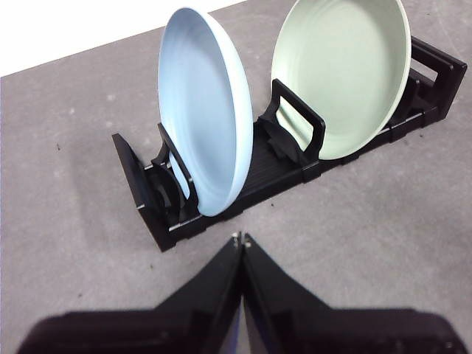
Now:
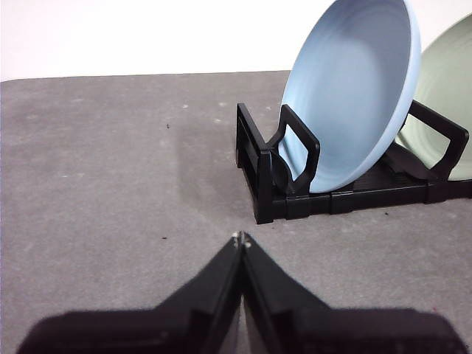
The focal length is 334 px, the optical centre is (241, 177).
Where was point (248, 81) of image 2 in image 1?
[133, 53]
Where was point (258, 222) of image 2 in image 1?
[162, 250]
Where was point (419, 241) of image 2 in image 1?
[297, 229]
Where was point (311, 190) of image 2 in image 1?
[200, 211]
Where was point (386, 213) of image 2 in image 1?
[271, 204]
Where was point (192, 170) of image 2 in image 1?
[93, 203]
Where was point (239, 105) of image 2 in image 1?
[114, 136]
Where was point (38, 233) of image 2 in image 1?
out of view
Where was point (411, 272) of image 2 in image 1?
[290, 265]
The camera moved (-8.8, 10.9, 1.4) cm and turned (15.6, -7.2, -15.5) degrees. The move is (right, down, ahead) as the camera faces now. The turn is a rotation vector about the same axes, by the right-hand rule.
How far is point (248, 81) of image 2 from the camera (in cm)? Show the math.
In image 1: (133, 53)
Lens distortion: small
Corrected for the turn = (133, 53) rotated by (-15.6, 7.2, 15.5) degrees = (205, 134)
Disparity in y = 134 - 81 = 53 px
Pixels from centre = 134 - 177 = -43 px
Depth = (focal length * move down - pixels from centre * move ahead) / disparity = (334 * 10.9 - (-43) * 1.4) / 53 = (3640.6 - (-60.2)) / 53 = 3700.8 / 53 = 69.8 cm
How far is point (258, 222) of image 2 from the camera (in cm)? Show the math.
In image 1: (162, 250)
Lens distortion: small
Corrected for the turn = (162, 250) rotated by (-15.6, 7.2, 15.5) degrees = (169, 329)
Disparity in y = 329 - 222 = 107 px
Pixels from centre = 329 - 177 = 152 px
Depth = (focal length * move down - pixels from centre * move ahead) / disparity = (334 * 10.9 - 152 * 1.4) / 107 = (3640.6 - 212.8) / 107 = 3427.8 / 107 = 32.0 cm
